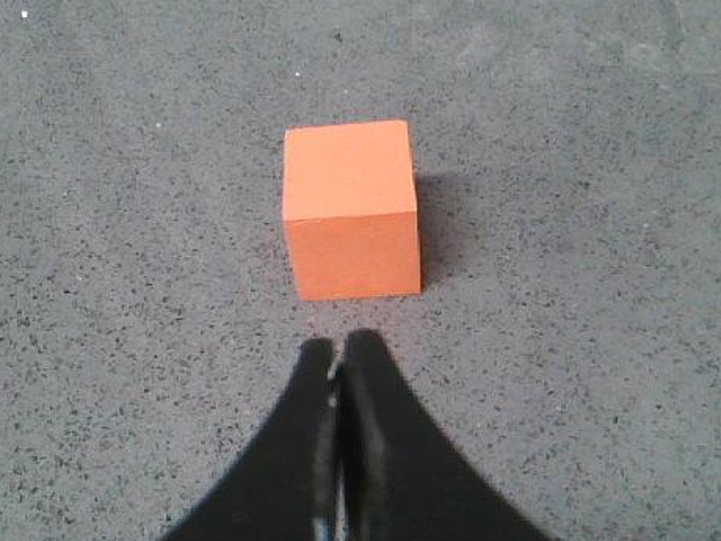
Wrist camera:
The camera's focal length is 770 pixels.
Determine whether the gripper is lined up with the orange cube to a tolerance of 3 centimeters. Answer yes or no.
=> No
how far forward along the gripper's axis is the orange cube relative to the finger tips
[centimeters]
=> About 21.3 centimeters
